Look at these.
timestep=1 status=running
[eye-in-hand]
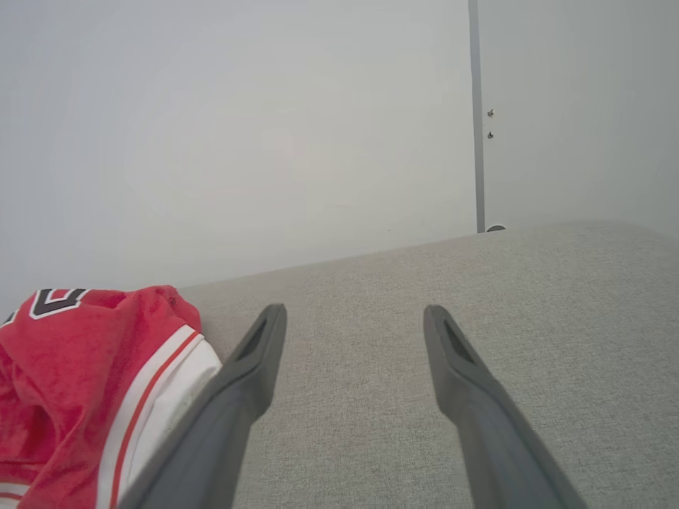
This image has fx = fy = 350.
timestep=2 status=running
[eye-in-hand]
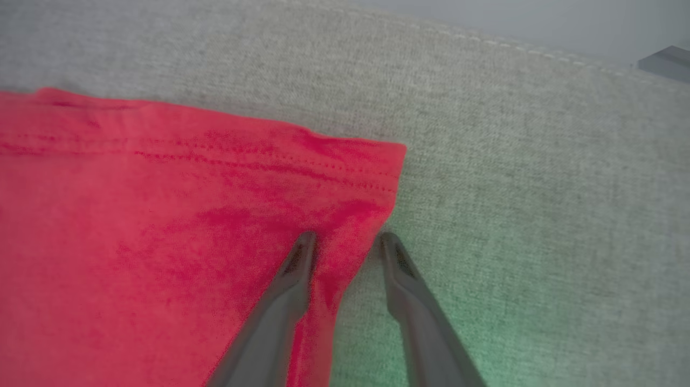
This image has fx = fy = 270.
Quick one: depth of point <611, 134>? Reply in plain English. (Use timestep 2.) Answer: Depth: 11 cm.
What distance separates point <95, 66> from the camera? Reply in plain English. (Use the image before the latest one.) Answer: Close to 55 cm.
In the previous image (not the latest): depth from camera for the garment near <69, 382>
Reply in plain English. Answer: Approximately 20 cm.
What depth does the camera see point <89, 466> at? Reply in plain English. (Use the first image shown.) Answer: Looks like 20 cm.
